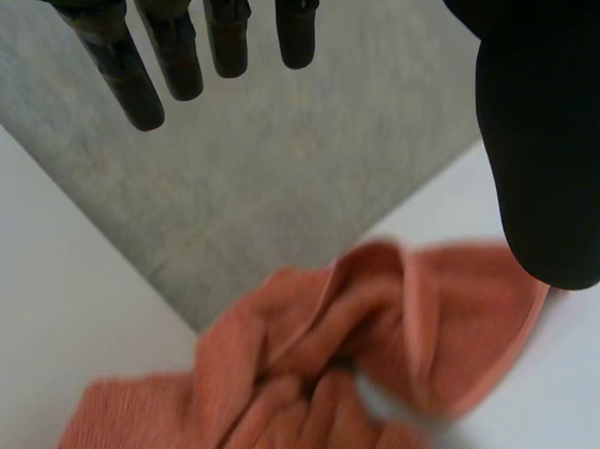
Looking at this photo, what's the depth of point (281, 132) (millimeters)? Roughly is fine. Tell me briefly. 527 mm or so.
point (425, 370) vs point (267, 205), which is further away
Tell me briefly. That's point (267, 205).
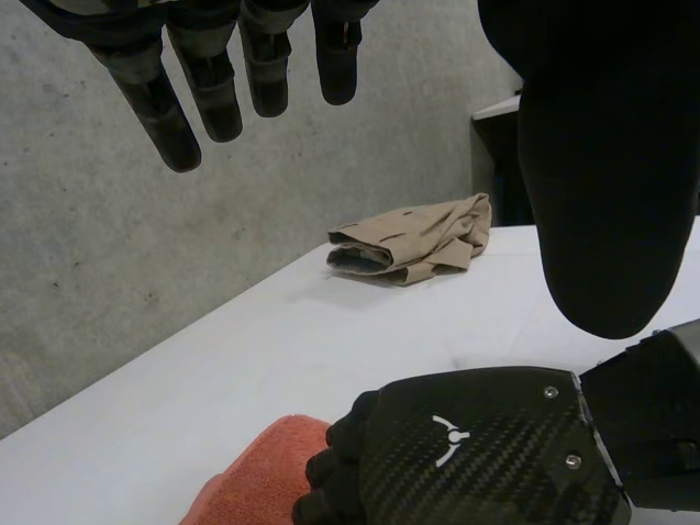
Looking at this photo, what's the depth of point (464, 457) (millimeters)? Roughly is fine. Tell me briefly. 159 mm or so.
point (66, 234) vs point (224, 301), which is further away
Tell me briefly. That's point (224, 301).
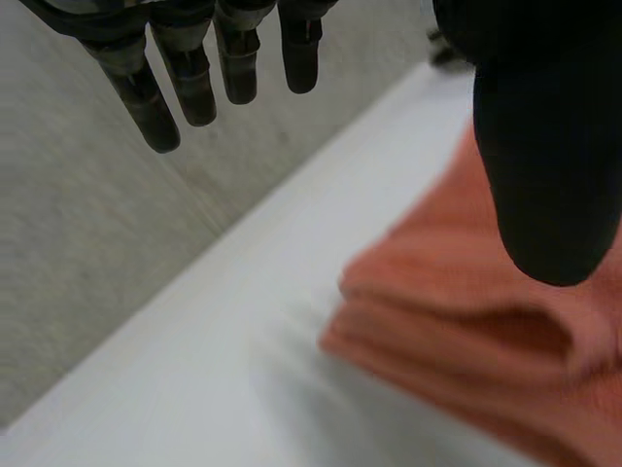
Looking at this photo, what's the depth of point (55, 64) (millimeters)? Roughly is fine. Tell me briefly. 552 mm or so.
point (227, 449) vs point (0, 318), which is further away
Tell me briefly. That's point (0, 318).
